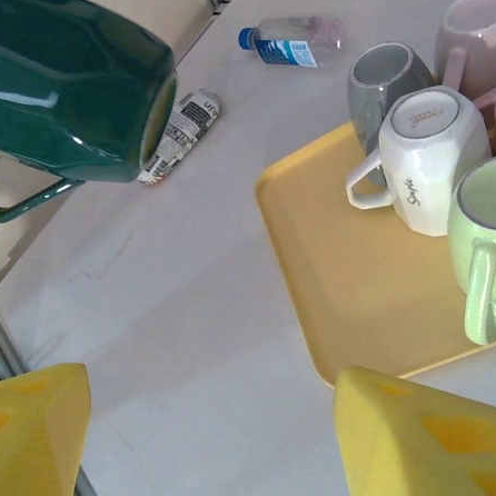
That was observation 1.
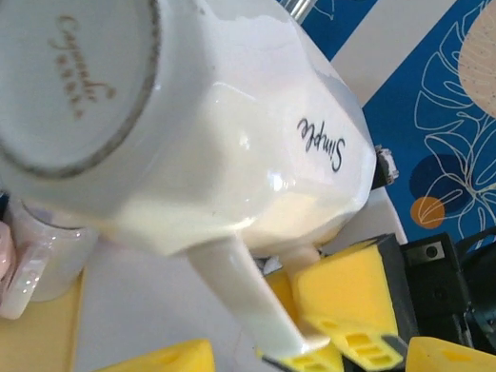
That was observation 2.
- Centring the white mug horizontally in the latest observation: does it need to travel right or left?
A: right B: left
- A
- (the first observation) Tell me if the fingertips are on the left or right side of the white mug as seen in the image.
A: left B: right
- A
